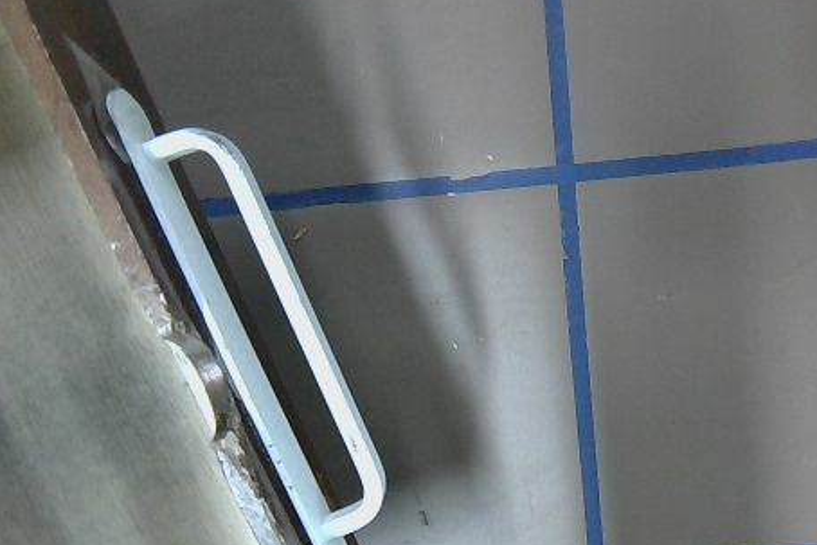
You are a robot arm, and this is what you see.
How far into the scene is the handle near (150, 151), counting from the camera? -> About 12.4 in.
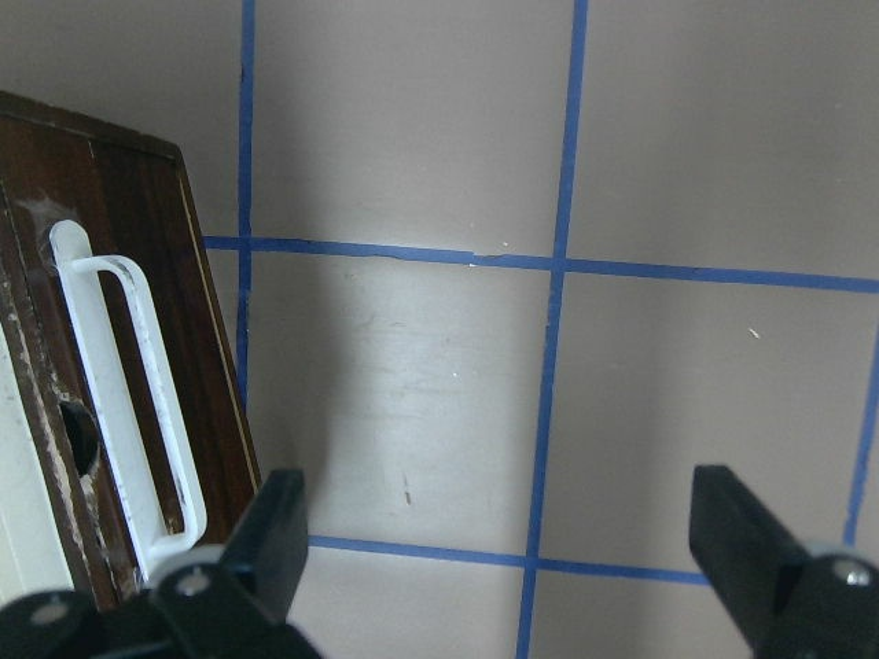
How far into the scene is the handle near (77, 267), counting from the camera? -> About 13.0 in.
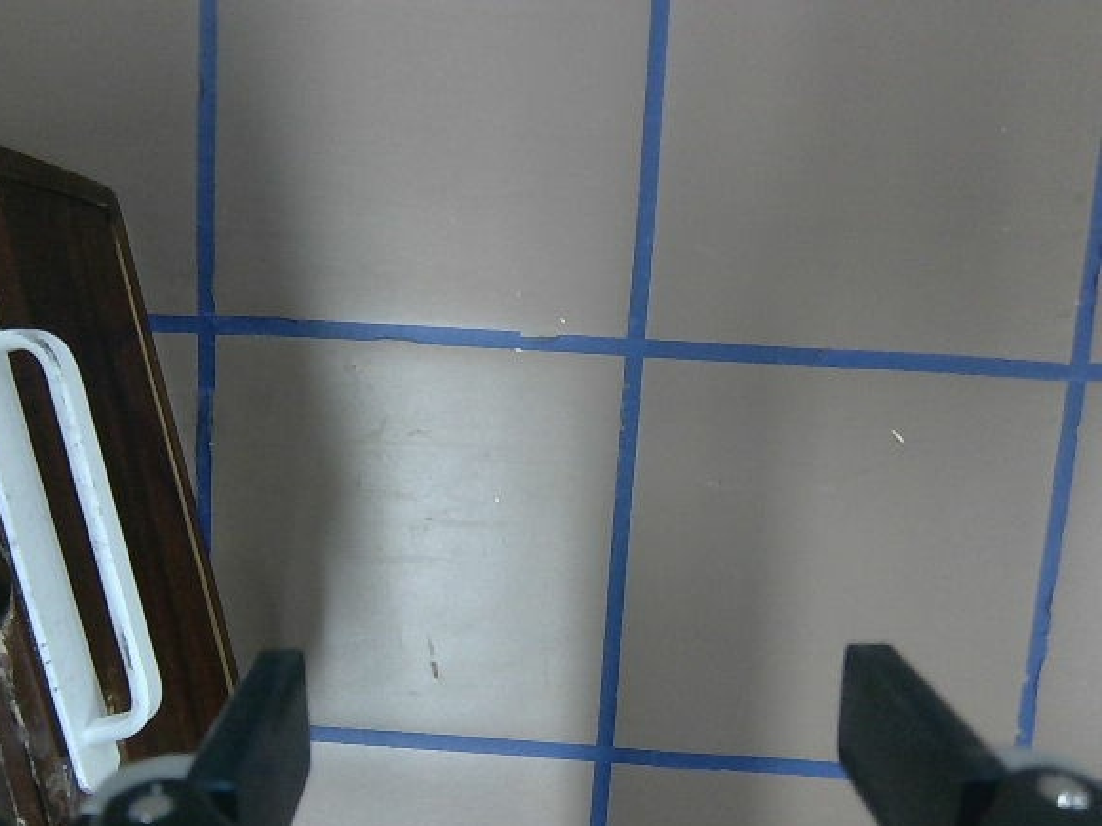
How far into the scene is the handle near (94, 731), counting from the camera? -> About 13.9 in.
